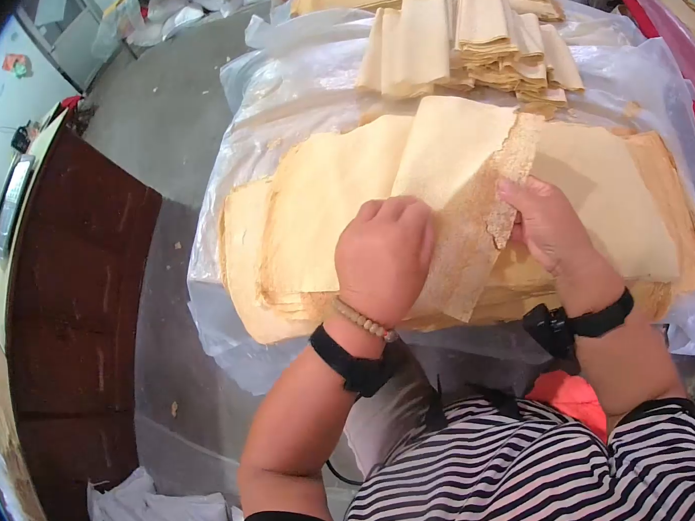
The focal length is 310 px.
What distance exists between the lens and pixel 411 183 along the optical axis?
372 mm

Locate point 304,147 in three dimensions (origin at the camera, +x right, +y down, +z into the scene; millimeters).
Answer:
(-77, -185, 489)

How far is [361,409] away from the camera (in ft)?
1.486

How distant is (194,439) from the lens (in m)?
1.039

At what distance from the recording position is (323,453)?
0.868 ft

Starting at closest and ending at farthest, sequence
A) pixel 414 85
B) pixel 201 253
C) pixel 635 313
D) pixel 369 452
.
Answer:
1. pixel 635 313
2. pixel 369 452
3. pixel 414 85
4. pixel 201 253

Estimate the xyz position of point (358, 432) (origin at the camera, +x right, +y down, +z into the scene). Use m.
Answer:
(0.006, 0.276, 0.451)

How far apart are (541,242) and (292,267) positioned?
0.314 metres

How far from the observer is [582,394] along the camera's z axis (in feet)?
1.263

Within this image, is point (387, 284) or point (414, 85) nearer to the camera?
point (387, 284)

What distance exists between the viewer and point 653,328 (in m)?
0.212

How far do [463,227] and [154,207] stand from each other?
163.2 cm

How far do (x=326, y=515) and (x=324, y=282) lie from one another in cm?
28.3

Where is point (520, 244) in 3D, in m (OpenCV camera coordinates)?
(0.210, -0.022, 0.338)

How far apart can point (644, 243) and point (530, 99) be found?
349 mm

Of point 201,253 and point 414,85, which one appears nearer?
point 414,85

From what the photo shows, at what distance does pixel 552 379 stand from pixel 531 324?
0.282 meters

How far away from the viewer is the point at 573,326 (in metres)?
0.263

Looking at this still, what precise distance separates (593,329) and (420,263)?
0.661ft

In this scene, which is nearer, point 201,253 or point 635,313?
point 635,313

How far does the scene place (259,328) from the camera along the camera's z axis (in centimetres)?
47.6

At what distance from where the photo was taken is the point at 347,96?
54.8cm

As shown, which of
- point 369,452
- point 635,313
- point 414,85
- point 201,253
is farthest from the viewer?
point 201,253
